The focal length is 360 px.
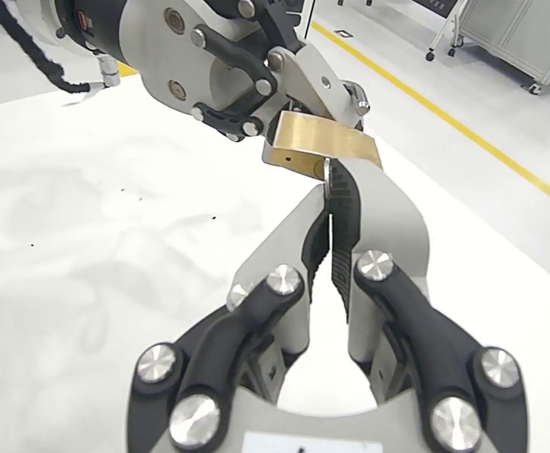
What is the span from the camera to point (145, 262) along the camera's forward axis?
350 mm

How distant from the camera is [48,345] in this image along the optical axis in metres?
0.297

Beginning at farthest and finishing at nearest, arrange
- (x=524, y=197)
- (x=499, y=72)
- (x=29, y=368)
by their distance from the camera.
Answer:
(x=499, y=72) > (x=524, y=197) > (x=29, y=368)

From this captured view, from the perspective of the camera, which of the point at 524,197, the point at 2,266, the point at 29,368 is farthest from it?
the point at 524,197

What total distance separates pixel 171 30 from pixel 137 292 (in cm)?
24.0

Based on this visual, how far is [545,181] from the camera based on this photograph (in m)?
1.754

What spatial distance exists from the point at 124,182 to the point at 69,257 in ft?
0.332

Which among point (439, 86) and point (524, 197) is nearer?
point (524, 197)

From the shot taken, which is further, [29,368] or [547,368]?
[547,368]

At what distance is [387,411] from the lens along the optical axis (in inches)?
2.56

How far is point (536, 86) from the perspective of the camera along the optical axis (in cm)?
248.5

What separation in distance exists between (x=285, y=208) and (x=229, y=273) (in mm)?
105

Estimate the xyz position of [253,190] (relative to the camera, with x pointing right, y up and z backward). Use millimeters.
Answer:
(-24, 44, -421)

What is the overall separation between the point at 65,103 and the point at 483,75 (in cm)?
296.1

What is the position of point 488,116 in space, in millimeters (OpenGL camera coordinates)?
(1398, 711, -2098)

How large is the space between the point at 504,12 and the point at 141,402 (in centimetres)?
351.1

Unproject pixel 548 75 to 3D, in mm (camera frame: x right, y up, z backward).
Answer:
(2162, 1178, -2424)

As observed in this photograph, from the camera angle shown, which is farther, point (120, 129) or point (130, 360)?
point (120, 129)

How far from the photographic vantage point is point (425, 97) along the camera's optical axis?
2.109 metres

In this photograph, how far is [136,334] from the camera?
0.311m

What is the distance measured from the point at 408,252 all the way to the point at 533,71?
11.133 feet

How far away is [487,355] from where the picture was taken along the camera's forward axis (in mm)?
70

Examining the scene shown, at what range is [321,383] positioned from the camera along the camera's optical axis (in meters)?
0.303
